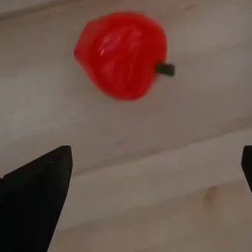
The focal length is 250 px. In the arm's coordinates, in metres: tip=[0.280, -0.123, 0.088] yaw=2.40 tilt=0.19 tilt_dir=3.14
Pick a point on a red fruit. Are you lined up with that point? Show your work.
Red fruit: at (121, 53)
Where the gripper would land: (132, 114)
Error right in the picture ≈ -0.013 m
Error up in the picture ≈ 0.047 m
Picture right, in the arm's axes = (cos(yaw), sin(yaw)) = (cos(2.40), sin(2.40)) = (-0.737, 0.675)
Picture up, in the arm's axes = (-sin(yaw), cos(yaw)) = (-0.675, -0.737)
Move = error right × picture right + error up × picture up = -0.013 × (-0.737, 0.675) + 0.047 × (-0.675, -0.737) = (-0.022, -0.043) m
New position = tip + move = (0.280, -0.123) + (-0.022, -0.043) = (0.258, -0.166) m
Distance to move = √((-0.022)² + (-0.043)²) = 0.048 m
Lined up (within 0.02 m)? 0.048 ≥ 0.02, so no
